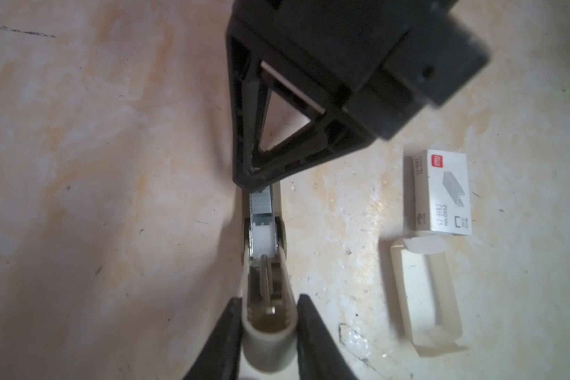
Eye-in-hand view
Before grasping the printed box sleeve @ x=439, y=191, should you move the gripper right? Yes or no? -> Yes
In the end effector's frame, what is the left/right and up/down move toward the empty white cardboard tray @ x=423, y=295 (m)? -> 0.109 right, then 0.044 down
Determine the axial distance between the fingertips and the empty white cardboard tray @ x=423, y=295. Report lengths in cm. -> 4.0
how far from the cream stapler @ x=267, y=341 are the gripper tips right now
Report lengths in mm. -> 19
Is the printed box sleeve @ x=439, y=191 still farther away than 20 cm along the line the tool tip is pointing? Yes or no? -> No
